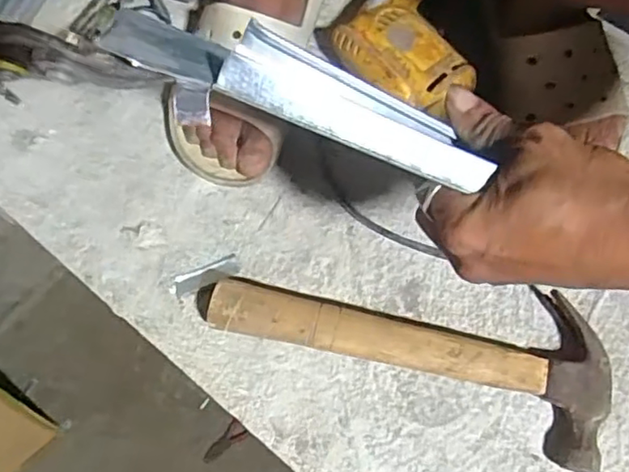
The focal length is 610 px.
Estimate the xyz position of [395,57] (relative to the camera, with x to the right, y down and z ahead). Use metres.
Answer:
(0.069, -0.151, 0.515)

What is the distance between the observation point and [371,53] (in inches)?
20.51

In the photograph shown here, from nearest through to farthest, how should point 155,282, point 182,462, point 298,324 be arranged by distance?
point 298,324, point 155,282, point 182,462

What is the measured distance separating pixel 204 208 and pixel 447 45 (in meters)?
0.254

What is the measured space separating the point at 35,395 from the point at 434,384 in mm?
1398

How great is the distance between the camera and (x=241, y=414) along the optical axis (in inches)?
19.24

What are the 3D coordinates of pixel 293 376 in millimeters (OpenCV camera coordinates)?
(-17, 114, 494)

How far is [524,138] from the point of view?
0.281 meters

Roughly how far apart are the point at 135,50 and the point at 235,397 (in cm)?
31.1

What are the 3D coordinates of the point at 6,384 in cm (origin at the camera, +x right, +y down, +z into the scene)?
(-76.0, 36.9, 153.3)

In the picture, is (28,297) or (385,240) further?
(28,297)

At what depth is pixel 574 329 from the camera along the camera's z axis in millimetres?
476

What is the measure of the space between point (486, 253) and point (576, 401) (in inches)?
9.24

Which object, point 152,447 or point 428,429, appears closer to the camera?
point 428,429

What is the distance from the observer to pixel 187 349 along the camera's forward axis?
0.503 m

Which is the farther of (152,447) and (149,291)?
(152,447)

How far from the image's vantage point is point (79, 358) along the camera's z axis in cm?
161.8

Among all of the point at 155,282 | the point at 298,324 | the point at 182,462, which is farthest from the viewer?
the point at 182,462

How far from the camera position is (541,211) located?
10.40 inches

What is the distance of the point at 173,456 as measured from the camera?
1.530 metres

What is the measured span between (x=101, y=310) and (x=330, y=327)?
4.286 ft

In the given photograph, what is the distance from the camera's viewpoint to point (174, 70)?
261mm

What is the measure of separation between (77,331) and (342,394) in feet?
4.339
